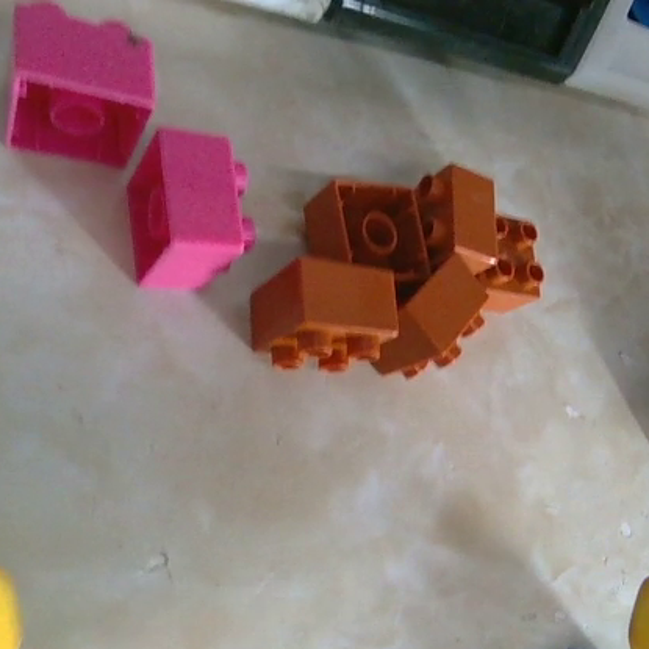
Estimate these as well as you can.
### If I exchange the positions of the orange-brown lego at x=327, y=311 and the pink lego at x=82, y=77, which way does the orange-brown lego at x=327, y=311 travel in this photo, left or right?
left

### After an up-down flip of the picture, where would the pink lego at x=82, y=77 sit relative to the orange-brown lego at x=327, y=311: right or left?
left

